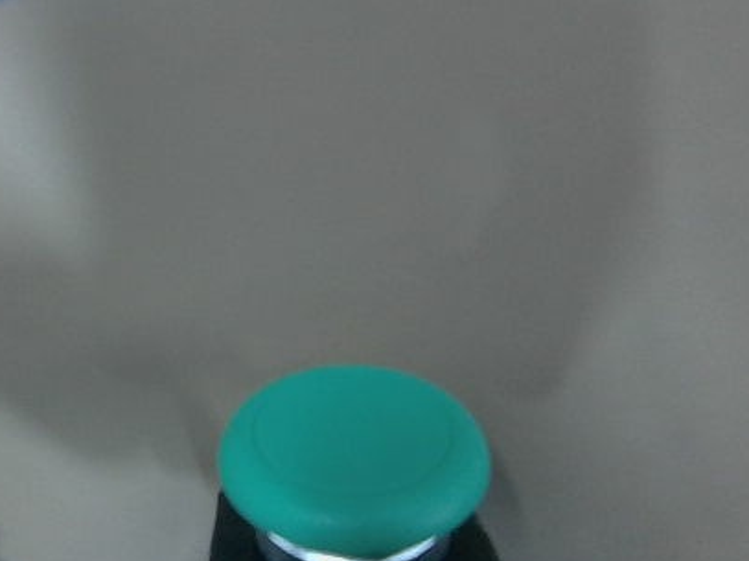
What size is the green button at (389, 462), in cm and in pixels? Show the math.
Physical span ≈ 4.0 cm
Edge pixels: (219, 462), (488, 462)
Span in the image = 488 − 219 = 269 px
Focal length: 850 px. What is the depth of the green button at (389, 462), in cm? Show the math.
Distance = focal length × physical span ÷ span in the image = 850 × 4.0 ÷ 269 = 12.6 cm
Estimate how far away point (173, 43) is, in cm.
15.4
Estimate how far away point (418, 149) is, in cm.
16.1
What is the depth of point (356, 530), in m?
0.12
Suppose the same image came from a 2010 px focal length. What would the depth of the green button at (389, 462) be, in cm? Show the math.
Distance = focal length × physical span ÷ span in the image = 2010 × 4.0 ÷ 269 = 29.9 cm
